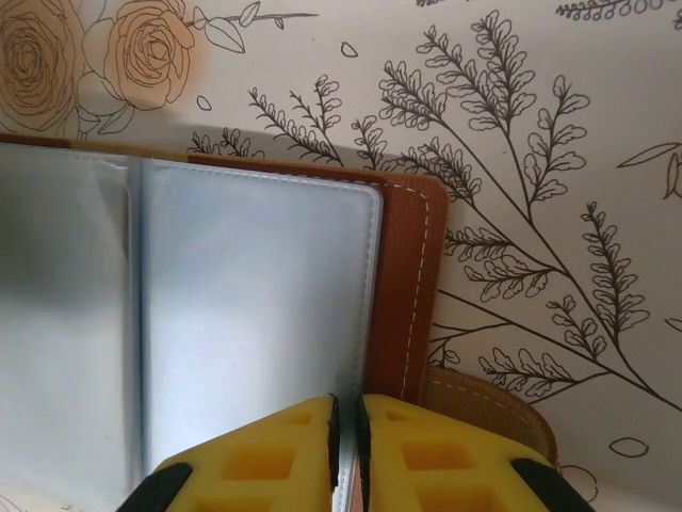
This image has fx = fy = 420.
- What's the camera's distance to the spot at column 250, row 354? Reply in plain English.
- Around 95mm.
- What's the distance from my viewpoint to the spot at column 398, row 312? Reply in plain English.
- Looks like 86mm.
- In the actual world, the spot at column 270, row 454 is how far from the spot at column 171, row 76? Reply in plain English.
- About 89mm apart.
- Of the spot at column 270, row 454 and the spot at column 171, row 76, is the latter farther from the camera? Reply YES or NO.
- YES
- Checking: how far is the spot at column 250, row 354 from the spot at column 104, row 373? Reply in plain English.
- approx 44mm
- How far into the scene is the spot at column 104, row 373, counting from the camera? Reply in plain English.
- Estimated at 109mm.
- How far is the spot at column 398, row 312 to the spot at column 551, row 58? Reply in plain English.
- They're about 56mm apart.
